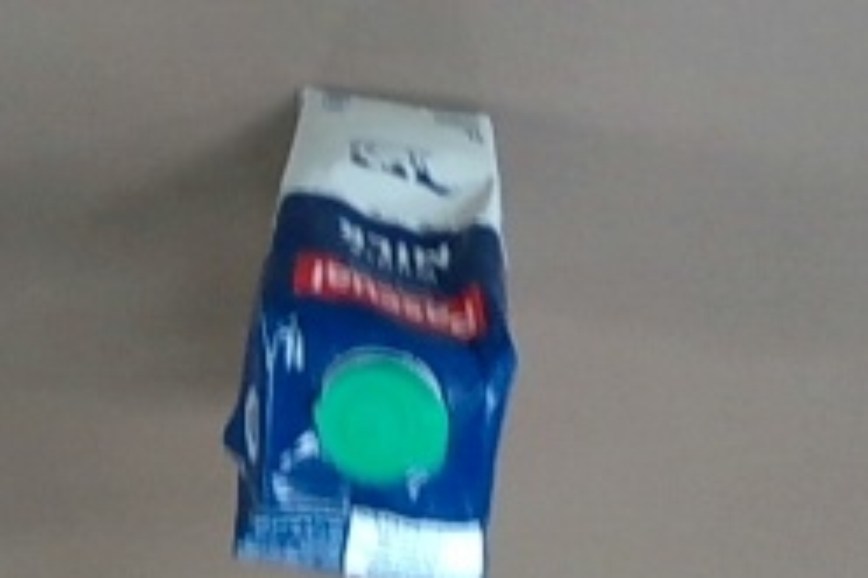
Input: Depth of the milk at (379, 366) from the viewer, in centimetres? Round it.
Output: 35
